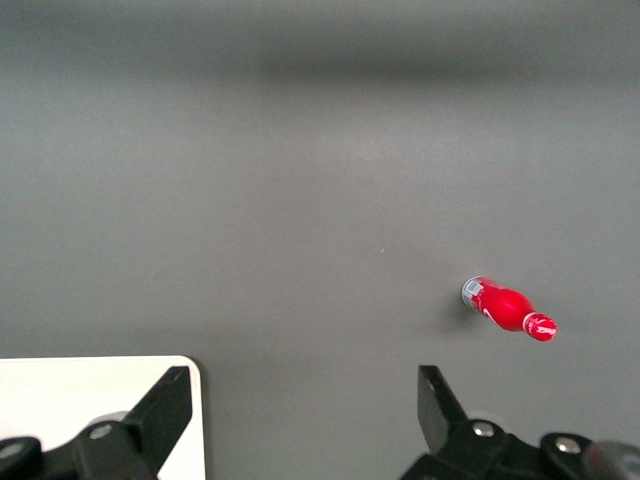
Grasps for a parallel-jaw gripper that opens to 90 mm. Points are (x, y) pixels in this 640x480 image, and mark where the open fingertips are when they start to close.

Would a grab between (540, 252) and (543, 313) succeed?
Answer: No

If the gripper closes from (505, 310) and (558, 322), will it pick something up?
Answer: Yes

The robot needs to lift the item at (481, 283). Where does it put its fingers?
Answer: [[523, 344], [534, 299]]

